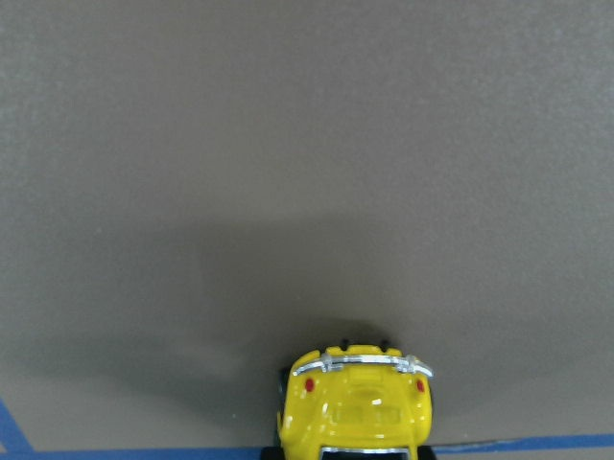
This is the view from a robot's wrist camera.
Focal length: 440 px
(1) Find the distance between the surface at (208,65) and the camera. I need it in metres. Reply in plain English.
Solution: It's about 0.098 m away.
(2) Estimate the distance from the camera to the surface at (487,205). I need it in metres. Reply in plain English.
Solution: Around 0.121 m.
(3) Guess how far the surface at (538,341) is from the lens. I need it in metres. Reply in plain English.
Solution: It's roughly 0.152 m from the lens.
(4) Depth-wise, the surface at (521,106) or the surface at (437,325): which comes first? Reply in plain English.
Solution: That's the surface at (521,106).
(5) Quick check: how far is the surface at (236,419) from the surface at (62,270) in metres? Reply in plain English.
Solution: My estimate is 0.085 m.
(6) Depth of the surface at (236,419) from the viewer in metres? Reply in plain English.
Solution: It's 0.169 m away.
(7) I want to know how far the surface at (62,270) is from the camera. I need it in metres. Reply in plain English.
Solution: It's 0.128 m away.
